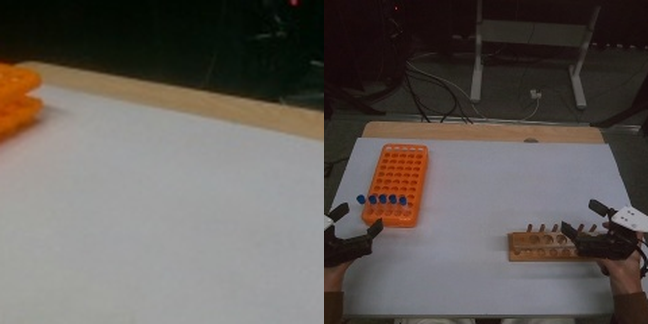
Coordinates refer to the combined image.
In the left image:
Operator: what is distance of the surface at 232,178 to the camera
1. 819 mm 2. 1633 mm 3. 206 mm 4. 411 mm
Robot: 4
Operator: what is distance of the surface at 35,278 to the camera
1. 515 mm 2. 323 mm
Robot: 2
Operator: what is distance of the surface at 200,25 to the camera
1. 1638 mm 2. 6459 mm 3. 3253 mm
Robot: 1
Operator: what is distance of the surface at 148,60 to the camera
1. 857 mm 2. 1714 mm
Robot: 2
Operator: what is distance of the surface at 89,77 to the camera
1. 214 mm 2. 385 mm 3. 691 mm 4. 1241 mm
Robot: 3
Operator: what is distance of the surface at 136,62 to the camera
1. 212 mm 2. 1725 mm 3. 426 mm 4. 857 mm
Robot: 2
